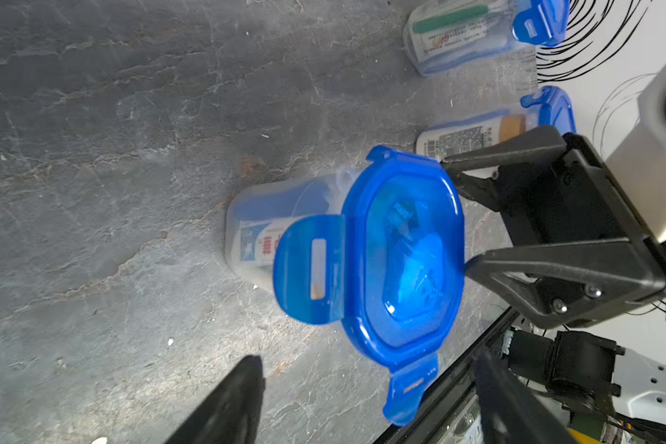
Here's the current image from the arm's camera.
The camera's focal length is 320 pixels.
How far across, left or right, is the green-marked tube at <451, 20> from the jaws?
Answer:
8.3 cm to the right
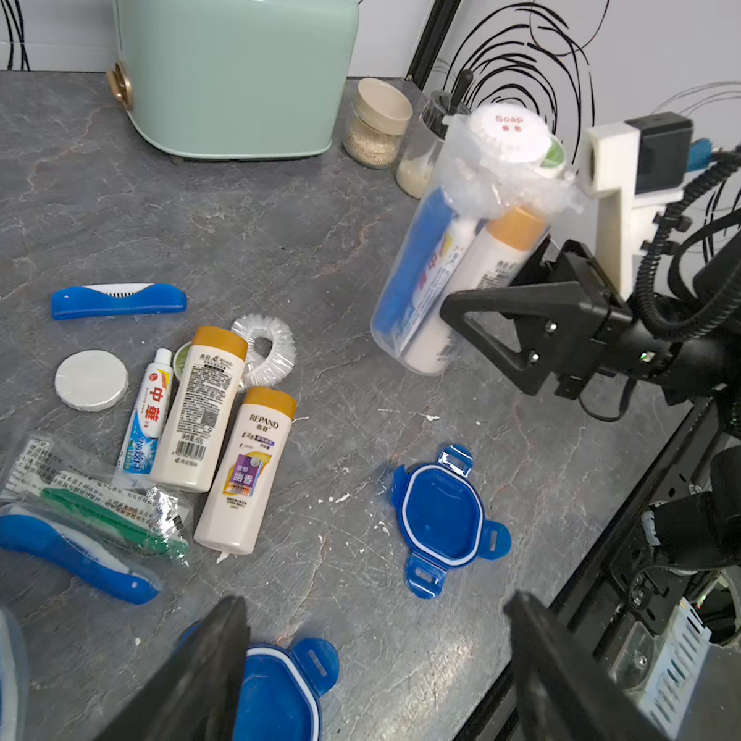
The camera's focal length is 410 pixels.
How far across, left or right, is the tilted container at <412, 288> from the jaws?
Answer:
2.3 cm to the right
